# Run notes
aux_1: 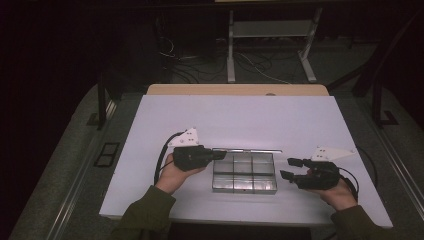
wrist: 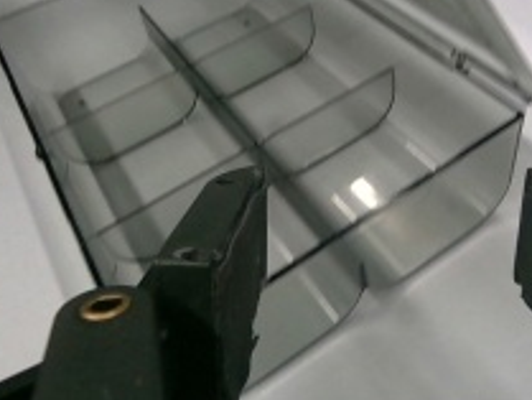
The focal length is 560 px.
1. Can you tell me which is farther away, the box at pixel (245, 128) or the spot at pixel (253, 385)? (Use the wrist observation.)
the box at pixel (245, 128)
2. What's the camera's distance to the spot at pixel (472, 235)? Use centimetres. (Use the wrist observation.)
17.9 cm
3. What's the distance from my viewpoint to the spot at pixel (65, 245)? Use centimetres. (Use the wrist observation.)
21.8 cm
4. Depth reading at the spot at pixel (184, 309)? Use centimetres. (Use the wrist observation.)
6.9 cm
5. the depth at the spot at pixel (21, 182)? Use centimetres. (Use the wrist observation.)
24.6 cm
